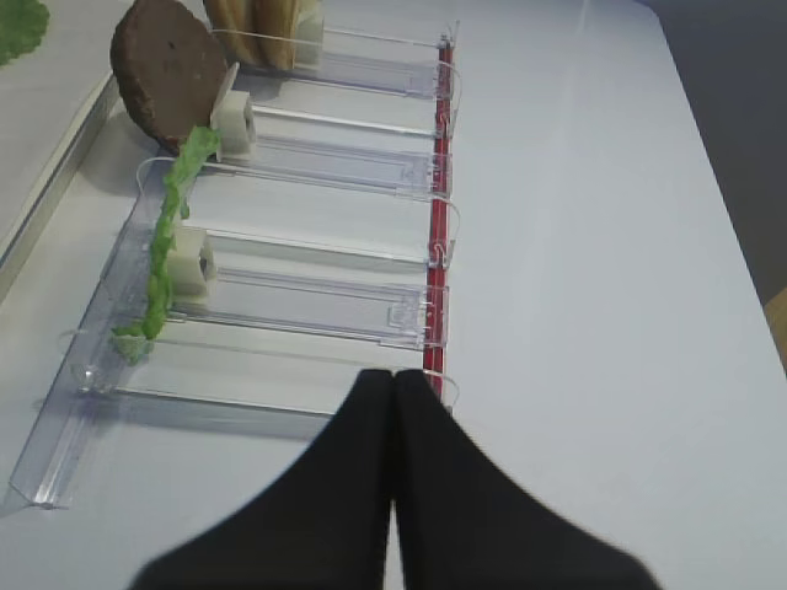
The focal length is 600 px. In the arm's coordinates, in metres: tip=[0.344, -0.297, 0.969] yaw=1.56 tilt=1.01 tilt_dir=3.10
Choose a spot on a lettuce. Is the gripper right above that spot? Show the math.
Lettuce: pixel (166, 246)
Spot straight below the gripper: (371, 566)
Gap right in the picture ≈ -0.085 m
Gap up in the picture ≈ 0.096 m
Picture right, in the arm's axes = (cos(yaw), sin(yaw)) = (cos(1.56), sin(1.56)) = (0.011, 1.000)
Picture up, in the arm's axes = (-sin(yaw), cos(yaw)) = (-1.000, 0.011)
Move = gap right × picture right + gap up × picture up = -0.085 × (0.011, 1.000) + 0.096 × (-1.000, 0.011) = (-0.097, -0.084) m
Goal = tip + move = (0.344, -0.297) + (-0.097, -0.084) = (0.247, -0.381) m
Length of the move = √((-0.097)² + (-0.084)²) = 0.128 m
Lined up (within 0.02 m)? 0.128 ≥ 0.02, so no
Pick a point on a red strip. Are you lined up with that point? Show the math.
Red strip: pixel (433, 246)
Spot straight below the gripper: (371, 566)
Gap right in the picture ≈ 0.034 m
Gap up in the picture ≈ 0.182 m
Picture right, in the arm's axes = (cos(yaw), sin(yaw)) = (cos(1.56), sin(1.56)) = (0.011, 1.000)
Picture up, in the arm's axes = (-sin(yaw), cos(yaw)) = (-1.000, 0.011)
Move = gap right × picture right + gap up × picture up = 0.034 × (0.011, 1.000) + 0.182 × (-1.000, 0.011) = (-0.182, 0.036) m
Goal = tip + move = (0.344, -0.297) + (-0.182, 0.036) = (0.162, -0.261) m
Length of the move = √((-0.182)² + 0.036²) = 0.186 m
Lined up (within 0.02 m)? 0.186 ≥ 0.02, so no
